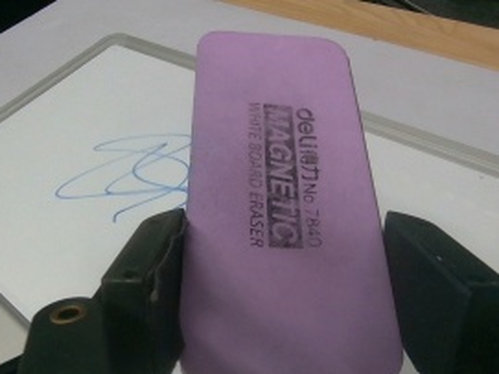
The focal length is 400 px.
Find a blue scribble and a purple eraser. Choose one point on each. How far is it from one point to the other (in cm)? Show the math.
Blue scribble: pixel (142, 175), depth ≈ 28.8 cm
Purple eraser: pixel (290, 317), depth ≈ 8.5 cm
Gap in the image plane ≈ 9.8 cm
Depth gap = 28.8 - 8.5 = 20.3 cm
Distance = √(gap in the image plane² + depth gap²) = √(9.8² + 20.3²) = 22.5 cm
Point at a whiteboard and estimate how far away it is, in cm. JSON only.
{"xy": [37, 194], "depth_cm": 29.1}
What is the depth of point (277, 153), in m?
0.11
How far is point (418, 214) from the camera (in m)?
0.24
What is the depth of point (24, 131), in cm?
33.9
